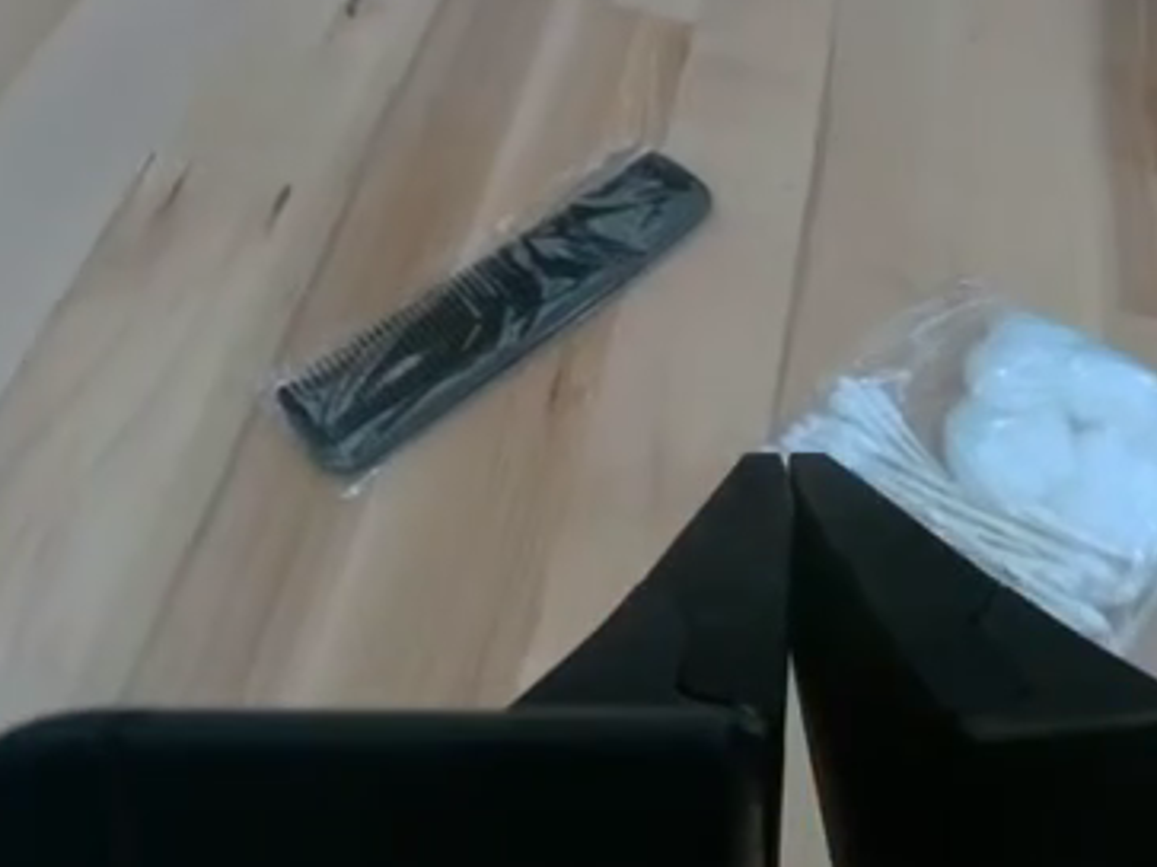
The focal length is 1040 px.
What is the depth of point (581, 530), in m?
0.239
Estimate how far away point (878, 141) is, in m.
0.319
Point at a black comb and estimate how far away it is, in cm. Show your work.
Pixel: (495, 313)
Edge pixels: (303, 441), (699, 178)
Apparent size = √((699 − 303)² + (441 − 178)²) = 475 px
Real size ≈ 12.7 cm
Distance from the camera = focal length × real size / apparent size = 1040 × 12.7 / 475 = 27.8 cm
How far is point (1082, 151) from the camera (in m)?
0.332
